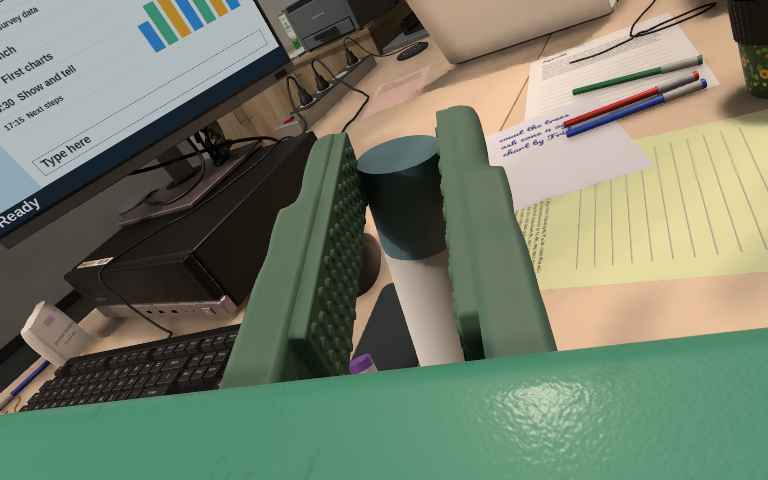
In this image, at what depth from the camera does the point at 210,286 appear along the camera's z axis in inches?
21.04

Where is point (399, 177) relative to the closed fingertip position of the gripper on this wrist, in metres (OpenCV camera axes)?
(-0.001, 0.018, -0.023)

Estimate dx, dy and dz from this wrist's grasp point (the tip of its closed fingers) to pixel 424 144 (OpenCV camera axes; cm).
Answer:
(0.7, 0.7, -1.3)

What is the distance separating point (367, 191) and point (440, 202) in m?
0.021

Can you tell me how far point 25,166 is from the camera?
0.600 meters

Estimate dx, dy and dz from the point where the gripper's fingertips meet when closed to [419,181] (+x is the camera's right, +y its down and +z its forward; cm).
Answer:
(0.4, 1.9, -2.1)

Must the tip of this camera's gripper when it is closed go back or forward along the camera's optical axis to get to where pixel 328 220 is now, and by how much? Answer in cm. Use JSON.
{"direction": "back", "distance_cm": 4.4}

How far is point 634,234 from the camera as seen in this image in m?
0.367

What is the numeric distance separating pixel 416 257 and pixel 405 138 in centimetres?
3.6

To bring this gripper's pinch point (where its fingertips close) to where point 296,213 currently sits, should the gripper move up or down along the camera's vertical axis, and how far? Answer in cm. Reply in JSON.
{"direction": "down", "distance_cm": 2.9}

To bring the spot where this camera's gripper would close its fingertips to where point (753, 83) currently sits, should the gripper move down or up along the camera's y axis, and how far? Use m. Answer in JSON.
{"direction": "up", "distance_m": 0.113}

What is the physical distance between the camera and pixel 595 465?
0.126 feet

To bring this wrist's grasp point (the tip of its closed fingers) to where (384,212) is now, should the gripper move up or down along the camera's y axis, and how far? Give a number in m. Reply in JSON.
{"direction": "down", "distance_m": 0.027}

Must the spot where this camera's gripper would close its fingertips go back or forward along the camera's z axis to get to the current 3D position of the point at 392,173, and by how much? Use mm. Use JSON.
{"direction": "back", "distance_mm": 23}

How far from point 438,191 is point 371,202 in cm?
1.9

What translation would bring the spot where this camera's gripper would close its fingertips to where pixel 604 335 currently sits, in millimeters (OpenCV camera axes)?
(145, 99, 166)

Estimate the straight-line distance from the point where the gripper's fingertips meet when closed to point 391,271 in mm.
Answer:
45

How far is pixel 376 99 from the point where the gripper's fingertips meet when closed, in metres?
0.991

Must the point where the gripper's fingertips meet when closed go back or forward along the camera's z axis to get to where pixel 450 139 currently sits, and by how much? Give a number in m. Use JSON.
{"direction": "back", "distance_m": 0.033}

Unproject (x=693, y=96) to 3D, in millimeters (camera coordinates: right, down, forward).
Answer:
(332, -154, 485)
